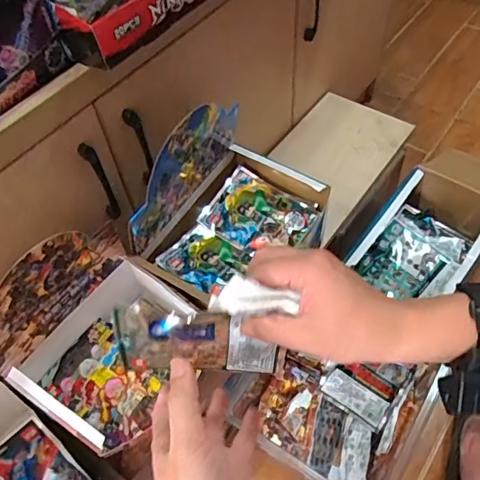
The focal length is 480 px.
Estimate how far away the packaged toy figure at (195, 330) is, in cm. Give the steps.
Edges: (117, 336), (277, 345)
Real size ~ 14.7 cm
Apparent size = sqrt((277 - 117)**2 + (345 - 336)**2) = 160 px
Distance = focal length * real size / apparent size = 480 * 14.7 / 160 = 44.1 cm
